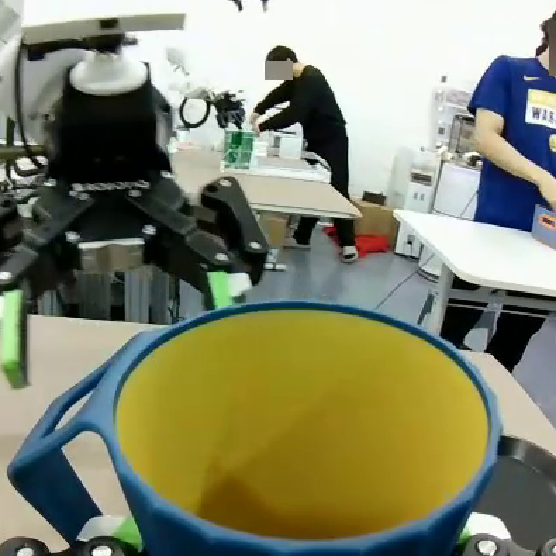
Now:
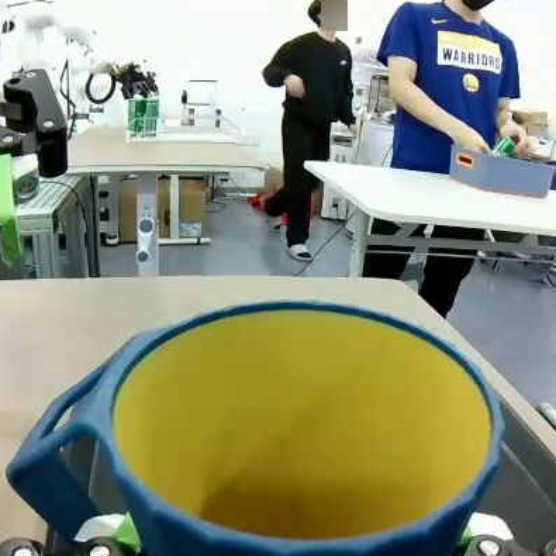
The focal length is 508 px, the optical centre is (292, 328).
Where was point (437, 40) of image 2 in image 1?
[527, 97]
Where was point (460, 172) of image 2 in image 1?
[542, 232]
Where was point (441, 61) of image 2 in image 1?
[529, 119]
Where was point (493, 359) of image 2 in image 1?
[552, 412]
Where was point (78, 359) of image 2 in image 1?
hidden
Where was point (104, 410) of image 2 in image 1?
on the gripper
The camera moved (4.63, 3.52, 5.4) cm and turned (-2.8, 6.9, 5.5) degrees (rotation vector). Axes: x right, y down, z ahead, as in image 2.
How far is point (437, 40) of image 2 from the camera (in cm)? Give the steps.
Same point in image 1: (527, 97)
Lens distortion: too large to triangulate
Depth ≈ 132.1 cm
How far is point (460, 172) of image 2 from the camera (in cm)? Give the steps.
Same point in image 1: (542, 232)
Lens distortion: too large to triangulate
Depth ≈ 126.5 cm
